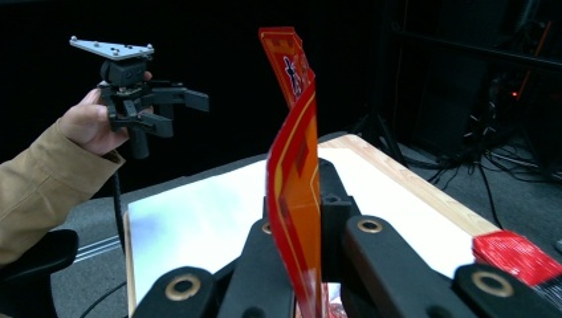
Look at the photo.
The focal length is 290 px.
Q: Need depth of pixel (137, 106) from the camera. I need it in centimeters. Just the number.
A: 38.3
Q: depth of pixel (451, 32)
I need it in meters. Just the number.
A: 1.298
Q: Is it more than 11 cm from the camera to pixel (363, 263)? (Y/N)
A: N
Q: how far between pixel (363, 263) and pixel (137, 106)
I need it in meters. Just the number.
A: 0.394
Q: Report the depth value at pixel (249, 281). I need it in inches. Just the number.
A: 2.2
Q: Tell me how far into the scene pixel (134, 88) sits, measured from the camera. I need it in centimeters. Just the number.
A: 38.5
